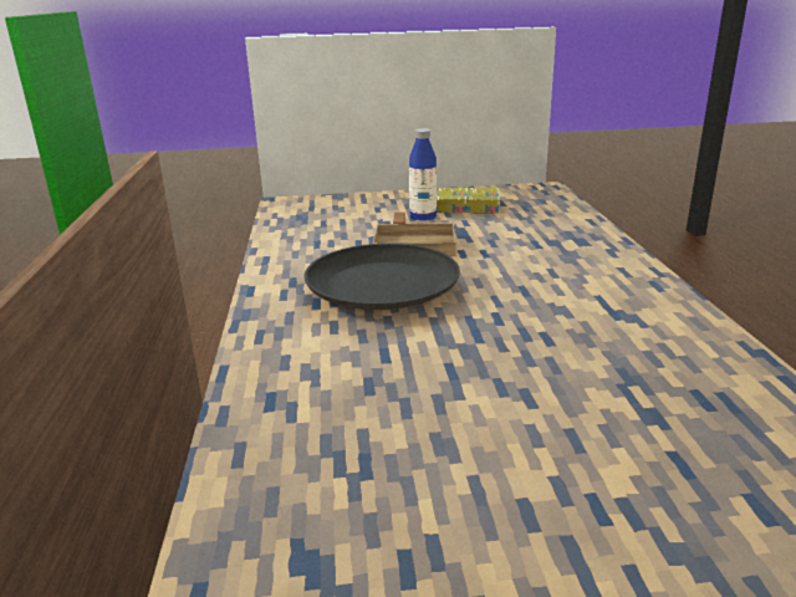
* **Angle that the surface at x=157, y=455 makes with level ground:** 90 degrees
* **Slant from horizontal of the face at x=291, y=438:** 0 degrees
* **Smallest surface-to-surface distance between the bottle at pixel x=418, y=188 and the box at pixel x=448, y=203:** 8 mm
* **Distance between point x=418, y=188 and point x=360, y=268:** 281 mm
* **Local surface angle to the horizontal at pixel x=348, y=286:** 0 degrees
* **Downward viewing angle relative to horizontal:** 25 degrees
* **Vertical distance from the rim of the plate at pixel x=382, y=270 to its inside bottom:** 22 mm
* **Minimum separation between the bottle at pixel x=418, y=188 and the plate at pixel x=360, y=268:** 206 mm
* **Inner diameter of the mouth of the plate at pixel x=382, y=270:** 228 mm
